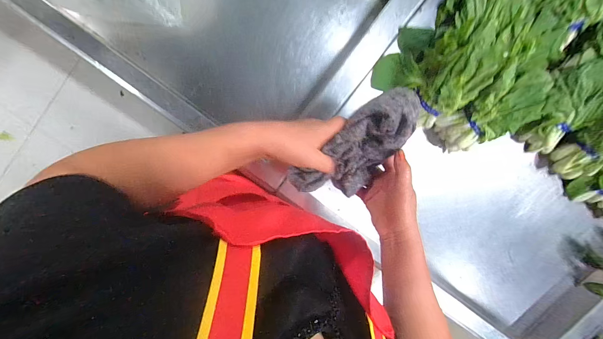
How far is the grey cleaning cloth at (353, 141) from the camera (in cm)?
40.0
